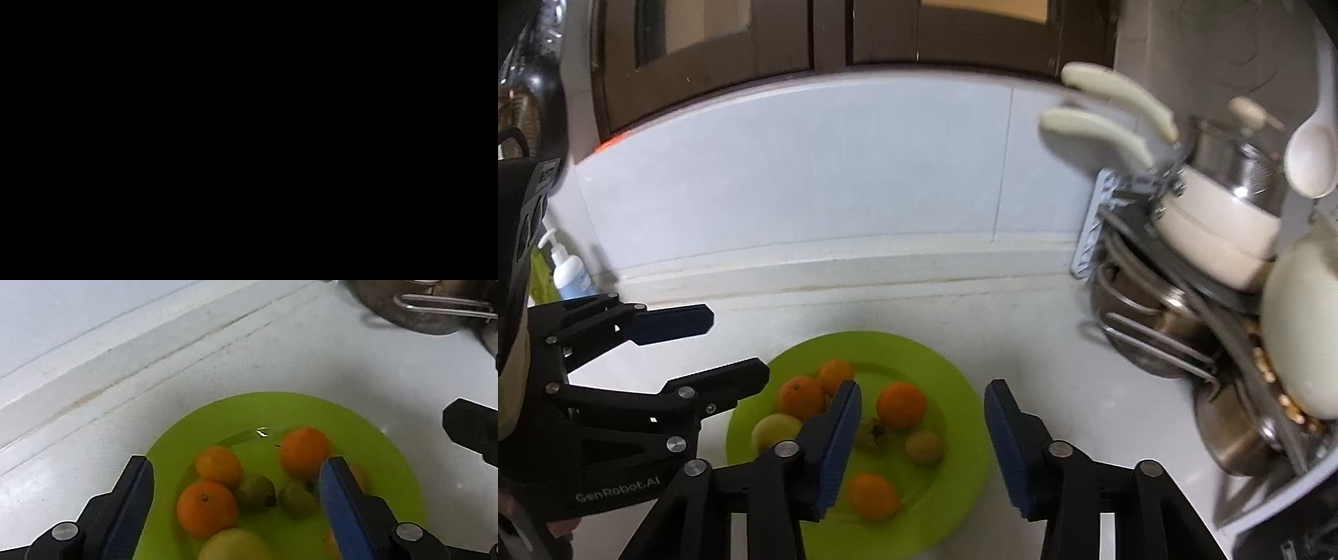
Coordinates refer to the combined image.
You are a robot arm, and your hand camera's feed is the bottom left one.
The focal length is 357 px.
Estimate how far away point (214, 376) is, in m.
0.362
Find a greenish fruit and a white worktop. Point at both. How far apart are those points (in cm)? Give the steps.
Greenish fruit: pixel (256, 492), depth ≈ 23.6 cm
White worktop: pixel (288, 356), depth ≈ 38.4 cm
Offset across the image ≈ 10.9 cm
Depth offset = 38.4 - 23.6 = 14.8 cm
Distance = √(offset across the image² + depth offset²) = √(10.9² + 14.8²) = 18.4 cm
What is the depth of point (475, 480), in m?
0.261
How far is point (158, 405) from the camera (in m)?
0.333
